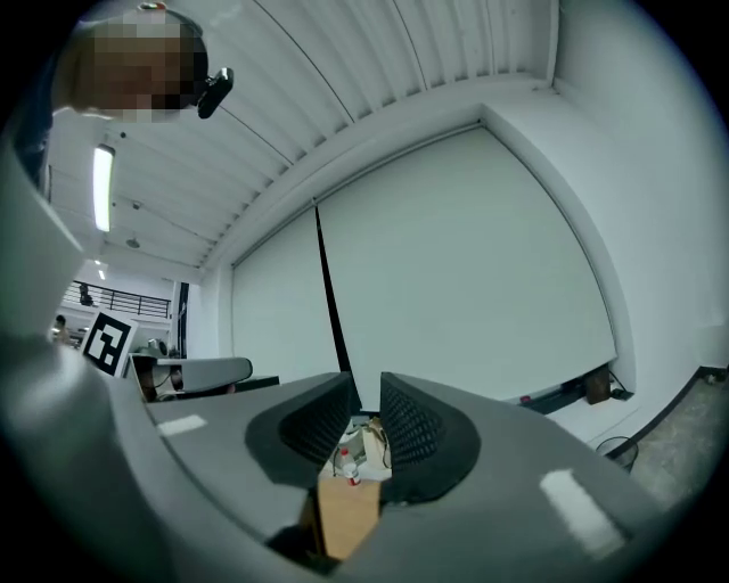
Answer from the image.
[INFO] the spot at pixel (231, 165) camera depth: 1.20 m.
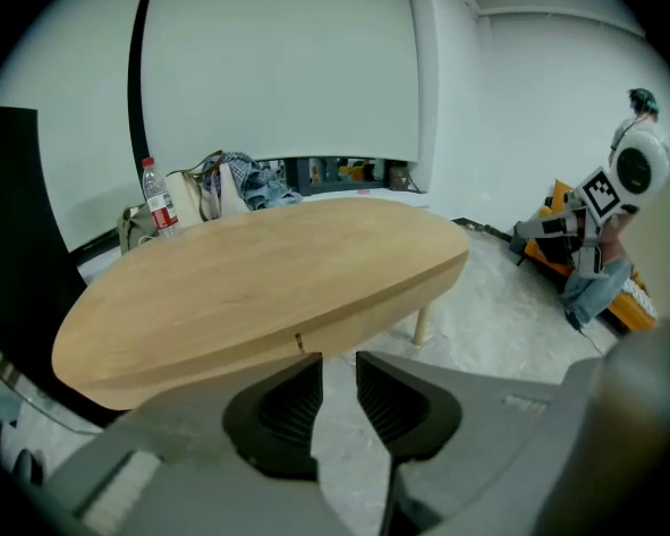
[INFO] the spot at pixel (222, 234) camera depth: 0.36 m.
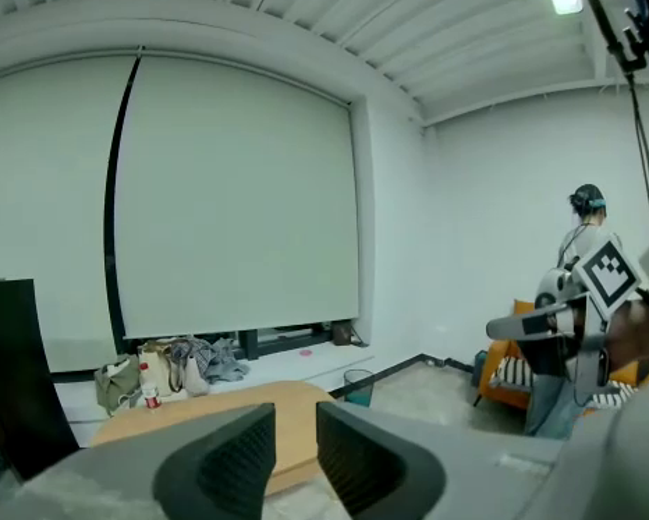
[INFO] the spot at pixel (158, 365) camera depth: 0.74 m.
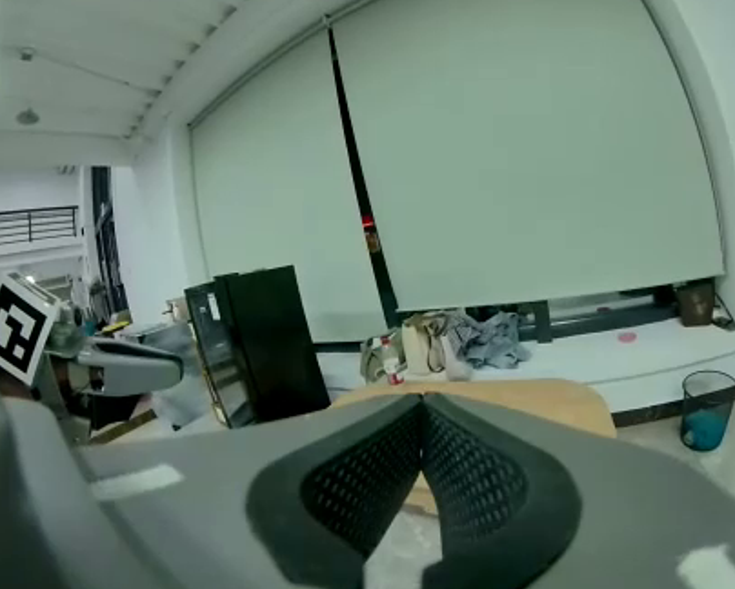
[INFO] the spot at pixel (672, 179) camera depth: 0.65 m.
